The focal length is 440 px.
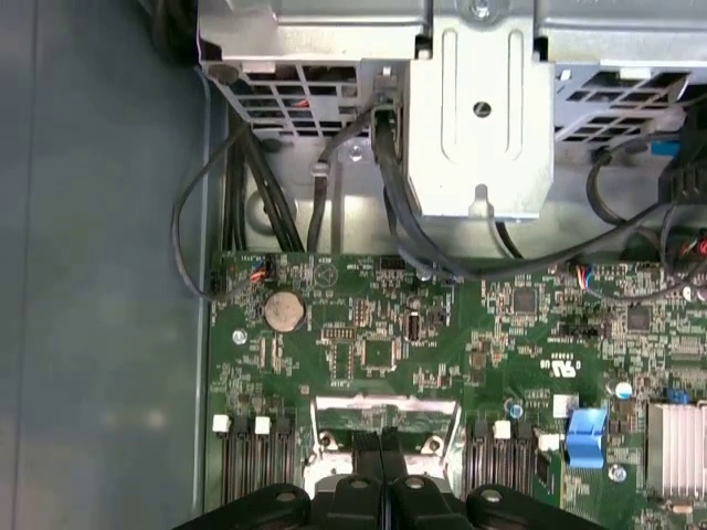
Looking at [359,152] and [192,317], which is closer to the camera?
[192,317]

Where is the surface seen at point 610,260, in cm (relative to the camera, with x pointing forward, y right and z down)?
(22.6, 13.5, -0.5)

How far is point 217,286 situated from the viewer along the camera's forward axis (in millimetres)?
220

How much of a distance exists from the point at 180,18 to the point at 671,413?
0.275m

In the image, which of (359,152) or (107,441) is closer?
(107,441)

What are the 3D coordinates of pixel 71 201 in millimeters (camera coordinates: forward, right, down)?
(127, -82, -20)

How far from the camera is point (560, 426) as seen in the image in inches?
8.73

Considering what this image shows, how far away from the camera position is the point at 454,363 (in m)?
0.224

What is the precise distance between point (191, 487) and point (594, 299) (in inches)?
8.82

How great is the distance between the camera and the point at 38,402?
115mm

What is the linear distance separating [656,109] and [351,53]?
0.442 feet

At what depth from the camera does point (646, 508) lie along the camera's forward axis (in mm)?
219

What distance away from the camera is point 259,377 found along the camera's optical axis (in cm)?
22.7

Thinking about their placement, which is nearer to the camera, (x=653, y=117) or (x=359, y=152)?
(x=653, y=117)

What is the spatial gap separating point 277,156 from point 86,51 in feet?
0.401

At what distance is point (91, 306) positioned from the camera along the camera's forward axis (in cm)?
13.6

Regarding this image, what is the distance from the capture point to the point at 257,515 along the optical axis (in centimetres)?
9.2

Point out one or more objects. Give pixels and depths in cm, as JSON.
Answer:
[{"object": "green board", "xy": [376, 320], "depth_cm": 22.6}]
